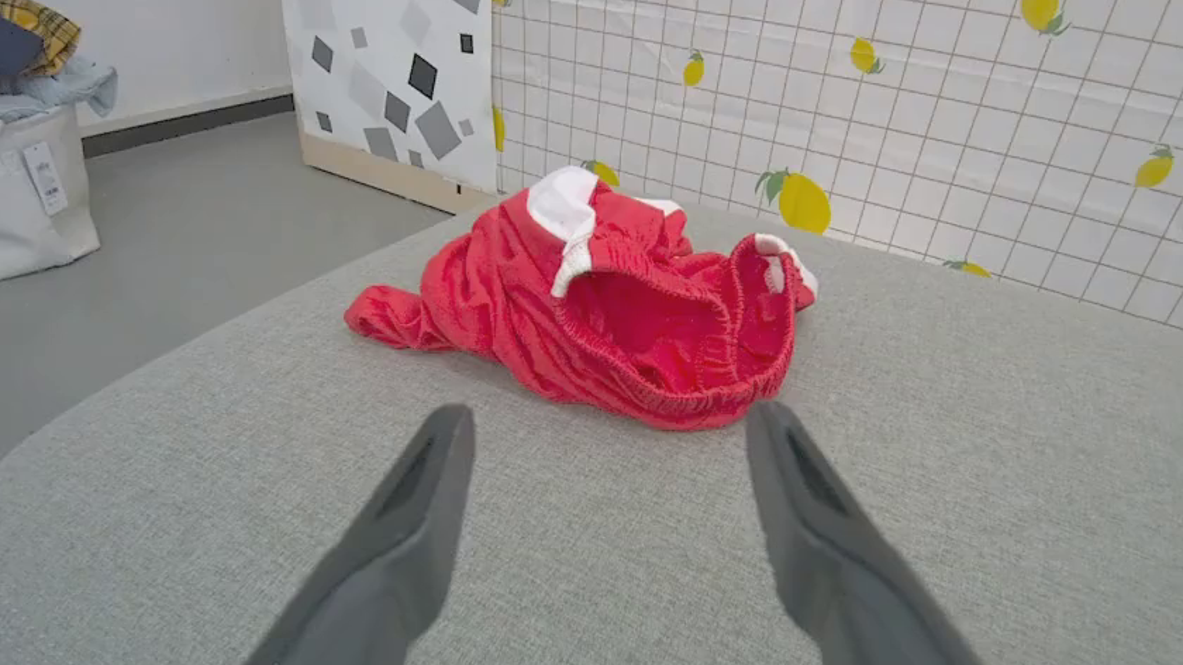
The real width of the garment at [633, 326] is roughly 9.1 cm.
Lengthwise, the garment at [633, 326] comes in at around 15.6 cm.
